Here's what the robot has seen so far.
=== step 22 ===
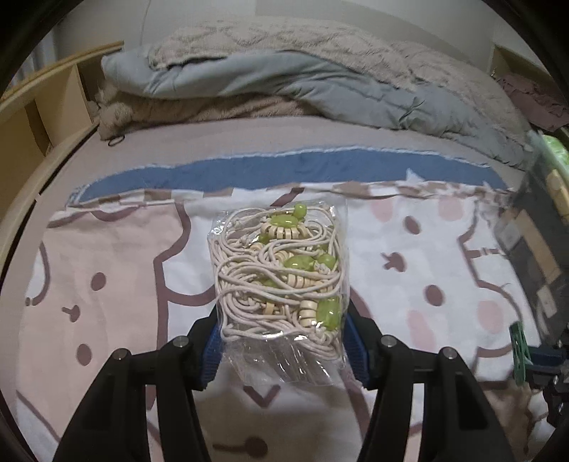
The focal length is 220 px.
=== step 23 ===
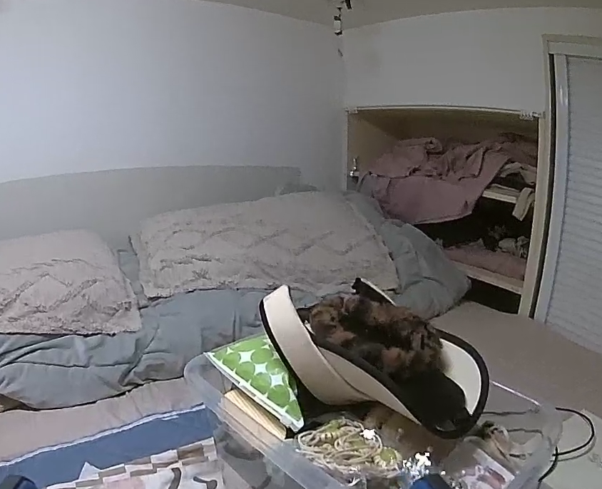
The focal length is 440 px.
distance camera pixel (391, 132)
163.5 centimetres

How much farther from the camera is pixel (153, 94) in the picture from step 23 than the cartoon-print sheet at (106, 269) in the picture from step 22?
100.2 centimetres

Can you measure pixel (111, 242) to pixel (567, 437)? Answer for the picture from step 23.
116.8 centimetres

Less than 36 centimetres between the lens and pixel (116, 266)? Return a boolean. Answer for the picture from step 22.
true

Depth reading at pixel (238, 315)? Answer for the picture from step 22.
9.9 centimetres

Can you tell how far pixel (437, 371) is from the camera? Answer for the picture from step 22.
5.8 centimetres

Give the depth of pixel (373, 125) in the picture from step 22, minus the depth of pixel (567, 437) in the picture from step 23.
-20.6 centimetres

